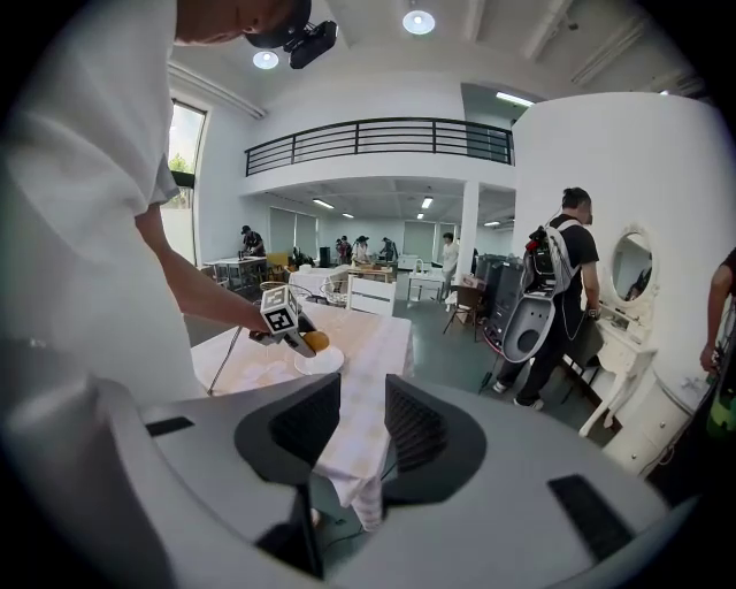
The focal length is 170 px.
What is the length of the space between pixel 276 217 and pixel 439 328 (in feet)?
19.361

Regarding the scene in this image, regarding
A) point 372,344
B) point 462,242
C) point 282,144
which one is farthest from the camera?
point 282,144

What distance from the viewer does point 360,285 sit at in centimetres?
125.5

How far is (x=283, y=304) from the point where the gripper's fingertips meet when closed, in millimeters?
301

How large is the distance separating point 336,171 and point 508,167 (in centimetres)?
338.5

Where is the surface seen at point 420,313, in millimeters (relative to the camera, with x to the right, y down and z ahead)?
(919, 408, 2954)

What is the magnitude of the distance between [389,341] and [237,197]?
5.396 meters

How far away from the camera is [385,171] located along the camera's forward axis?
2924 mm

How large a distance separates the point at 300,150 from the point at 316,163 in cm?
72.6

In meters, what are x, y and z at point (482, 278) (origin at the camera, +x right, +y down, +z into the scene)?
(1.801, -0.176, 2.443)

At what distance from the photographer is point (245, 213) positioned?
13.349 ft

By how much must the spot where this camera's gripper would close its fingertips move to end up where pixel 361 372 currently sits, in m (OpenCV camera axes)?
(-0.011, 0.187, 0.375)

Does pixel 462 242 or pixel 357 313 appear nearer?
pixel 357 313

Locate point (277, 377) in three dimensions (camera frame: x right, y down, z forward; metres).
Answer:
(-0.252, 0.246, 0.425)

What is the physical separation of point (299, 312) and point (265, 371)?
21.5 centimetres

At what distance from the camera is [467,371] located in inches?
59.36

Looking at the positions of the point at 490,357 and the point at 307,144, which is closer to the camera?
the point at 490,357

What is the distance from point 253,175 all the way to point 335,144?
92.56 inches

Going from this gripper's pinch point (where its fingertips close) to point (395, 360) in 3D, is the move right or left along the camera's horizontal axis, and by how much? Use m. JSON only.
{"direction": "right", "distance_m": 0.096}

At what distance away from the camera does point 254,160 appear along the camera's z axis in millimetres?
3545

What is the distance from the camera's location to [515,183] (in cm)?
234.7

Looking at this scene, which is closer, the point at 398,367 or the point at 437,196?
the point at 398,367

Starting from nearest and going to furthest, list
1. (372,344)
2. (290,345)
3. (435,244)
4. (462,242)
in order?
(290,345) → (372,344) → (462,242) → (435,244)

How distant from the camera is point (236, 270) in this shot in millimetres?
2988

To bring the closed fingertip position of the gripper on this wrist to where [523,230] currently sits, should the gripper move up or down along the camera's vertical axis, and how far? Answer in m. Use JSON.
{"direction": "up", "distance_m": 1.052}

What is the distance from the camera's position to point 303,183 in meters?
3.409

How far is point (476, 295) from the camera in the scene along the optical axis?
1.914m
